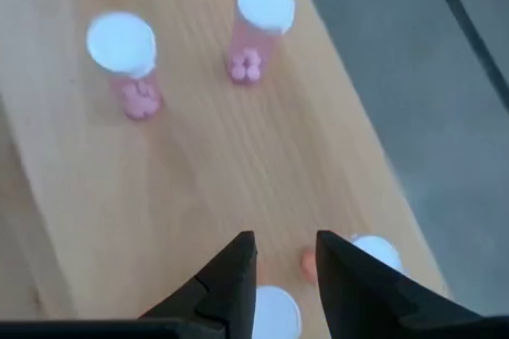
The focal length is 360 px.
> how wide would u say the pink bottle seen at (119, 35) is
21 millimeters
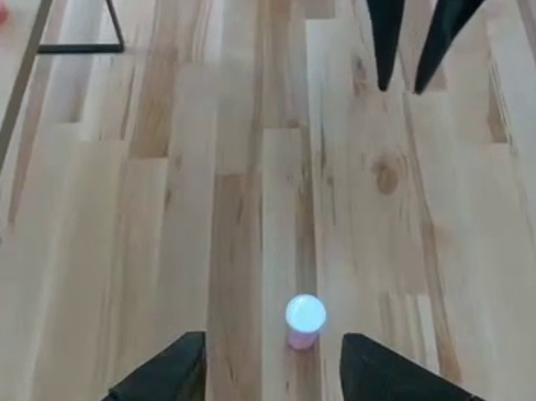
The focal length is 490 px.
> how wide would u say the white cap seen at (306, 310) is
26 millimeters
